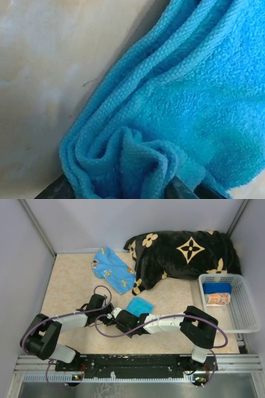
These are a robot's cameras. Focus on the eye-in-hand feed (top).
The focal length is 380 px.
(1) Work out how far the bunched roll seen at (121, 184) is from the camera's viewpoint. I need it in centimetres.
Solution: 14.0cm.
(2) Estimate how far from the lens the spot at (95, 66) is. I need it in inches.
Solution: 5.1in.
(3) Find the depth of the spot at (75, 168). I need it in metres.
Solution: 0.133m.
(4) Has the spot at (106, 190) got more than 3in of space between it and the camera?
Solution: Yes.
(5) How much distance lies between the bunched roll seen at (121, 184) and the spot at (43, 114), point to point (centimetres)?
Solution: 4.1cm.
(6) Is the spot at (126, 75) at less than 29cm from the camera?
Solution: Yes.
